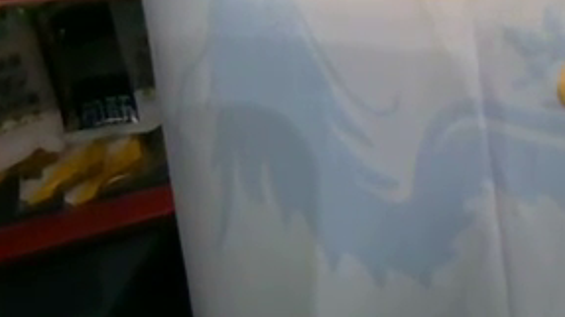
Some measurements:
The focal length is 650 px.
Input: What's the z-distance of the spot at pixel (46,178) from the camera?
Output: Estimated at 684 mm.
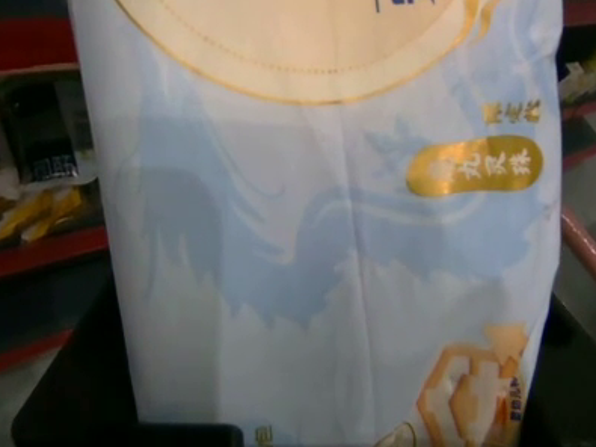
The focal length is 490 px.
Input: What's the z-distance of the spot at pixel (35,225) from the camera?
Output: Estimated at 621 mm.
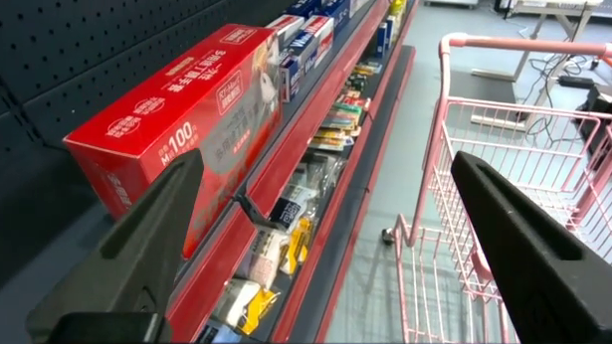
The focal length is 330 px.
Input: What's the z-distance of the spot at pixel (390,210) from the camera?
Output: Estimated at 1457 mm.
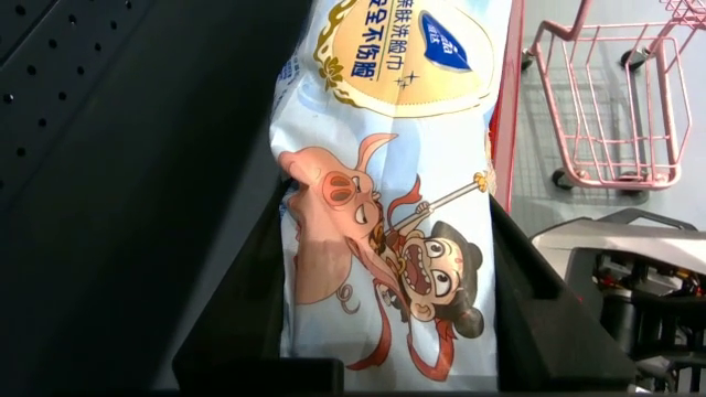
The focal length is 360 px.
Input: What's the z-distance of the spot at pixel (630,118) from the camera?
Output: Estimated at 1191 mm.
